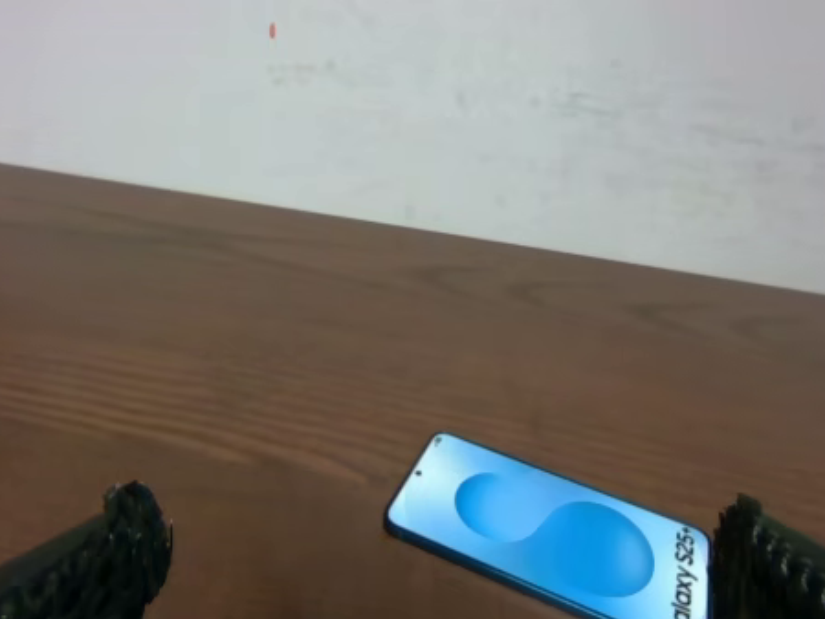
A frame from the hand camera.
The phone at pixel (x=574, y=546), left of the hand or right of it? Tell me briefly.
Right!

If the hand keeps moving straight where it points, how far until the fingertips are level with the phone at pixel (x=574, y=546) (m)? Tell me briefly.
That'd be 0.148 m.

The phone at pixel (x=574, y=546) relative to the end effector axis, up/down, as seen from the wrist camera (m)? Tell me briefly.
Approximately 0.155 m down.

